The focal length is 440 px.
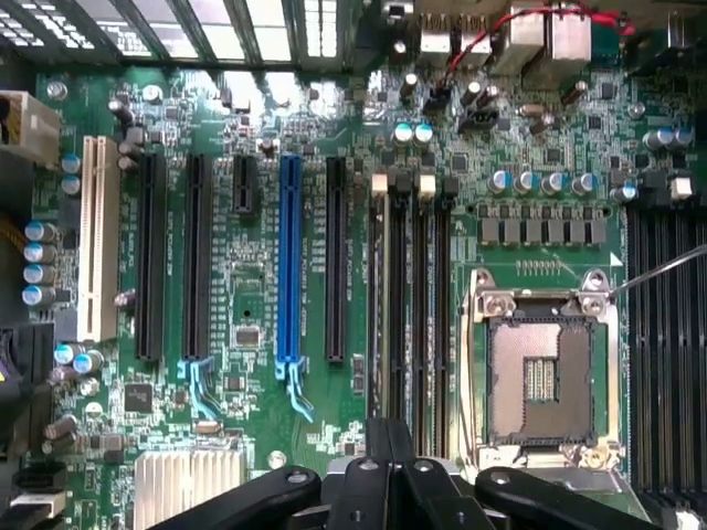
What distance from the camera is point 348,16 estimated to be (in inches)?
6.40

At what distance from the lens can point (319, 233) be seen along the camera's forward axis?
0.660 feet

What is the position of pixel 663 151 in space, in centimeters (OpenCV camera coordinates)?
(15.3, -5.8, 21.1)

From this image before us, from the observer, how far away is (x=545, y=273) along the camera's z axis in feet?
0.674

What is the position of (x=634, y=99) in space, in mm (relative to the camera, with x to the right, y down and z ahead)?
(139, -84, 212)

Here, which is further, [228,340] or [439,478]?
[228,340]

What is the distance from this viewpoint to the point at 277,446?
196 mm

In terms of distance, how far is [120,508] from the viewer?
0.625 ft

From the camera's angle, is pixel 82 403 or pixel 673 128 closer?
pixel 82 403

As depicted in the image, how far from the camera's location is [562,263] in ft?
0.676

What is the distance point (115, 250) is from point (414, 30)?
0.167 meters

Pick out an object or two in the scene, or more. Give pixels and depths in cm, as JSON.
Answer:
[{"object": "motherboard", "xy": [255, 287], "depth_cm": 19.8}, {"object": "silver-framed socket", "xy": [541, 377], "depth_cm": 20.2}]

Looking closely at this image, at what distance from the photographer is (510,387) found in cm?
20.1

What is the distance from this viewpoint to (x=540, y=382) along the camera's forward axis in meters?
0.202

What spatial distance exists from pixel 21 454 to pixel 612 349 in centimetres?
26.1

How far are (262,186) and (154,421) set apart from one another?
11.7 centimetres

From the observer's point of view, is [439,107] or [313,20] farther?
[439,107]

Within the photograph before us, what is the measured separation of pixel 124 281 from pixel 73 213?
3.6 centimetres
